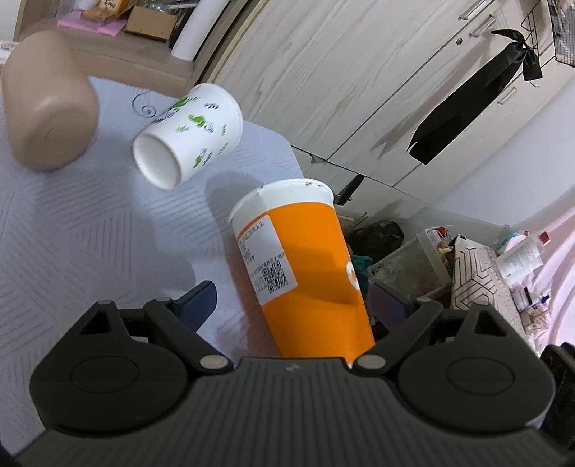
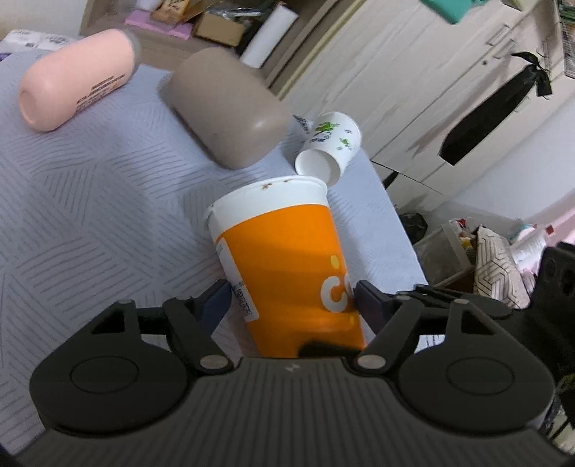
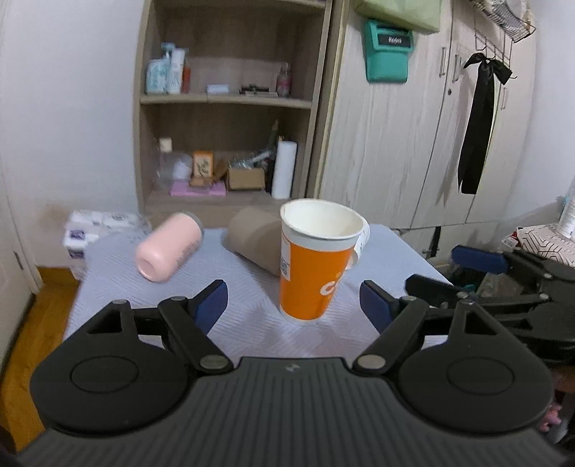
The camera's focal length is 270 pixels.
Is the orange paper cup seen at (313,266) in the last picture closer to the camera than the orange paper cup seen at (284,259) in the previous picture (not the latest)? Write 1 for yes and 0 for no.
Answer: 0
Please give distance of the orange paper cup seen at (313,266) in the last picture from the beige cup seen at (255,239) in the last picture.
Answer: approximately 0.134 meters
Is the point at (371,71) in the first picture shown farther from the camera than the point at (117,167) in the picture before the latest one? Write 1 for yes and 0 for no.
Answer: 1
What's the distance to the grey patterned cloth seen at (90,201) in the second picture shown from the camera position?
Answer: approximately 0.143 meters
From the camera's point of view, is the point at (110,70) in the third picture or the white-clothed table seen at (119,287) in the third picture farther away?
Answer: the point at (110,70) in the third picture
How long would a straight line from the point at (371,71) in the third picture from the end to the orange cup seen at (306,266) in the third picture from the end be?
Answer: approximately 0.540 meters
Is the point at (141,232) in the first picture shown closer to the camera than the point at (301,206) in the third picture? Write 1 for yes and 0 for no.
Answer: 1
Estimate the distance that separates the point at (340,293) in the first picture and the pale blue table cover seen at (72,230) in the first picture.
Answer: approximately 0.179 meters
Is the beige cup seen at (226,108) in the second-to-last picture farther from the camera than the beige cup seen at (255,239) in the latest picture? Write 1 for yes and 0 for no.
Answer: 0
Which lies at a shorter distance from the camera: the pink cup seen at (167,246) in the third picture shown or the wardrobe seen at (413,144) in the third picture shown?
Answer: the pink cup
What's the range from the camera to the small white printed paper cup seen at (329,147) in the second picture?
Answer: approximately 0.273 meters
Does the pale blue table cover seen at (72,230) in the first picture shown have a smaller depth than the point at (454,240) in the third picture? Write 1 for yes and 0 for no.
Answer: 1
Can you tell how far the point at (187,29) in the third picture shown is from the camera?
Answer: approximately 0.696 meters
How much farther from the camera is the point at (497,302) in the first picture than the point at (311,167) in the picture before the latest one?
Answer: 0.127 meters
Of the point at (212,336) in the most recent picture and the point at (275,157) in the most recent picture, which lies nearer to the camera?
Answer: the point at (212,336) in the most recent picture
